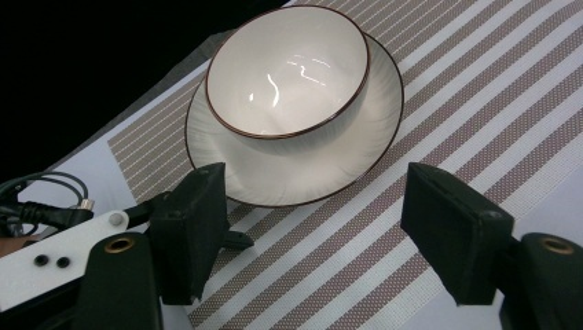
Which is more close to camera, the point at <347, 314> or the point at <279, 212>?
point at <347, 314>
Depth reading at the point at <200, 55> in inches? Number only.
41.0
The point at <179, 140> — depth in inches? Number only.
11.7
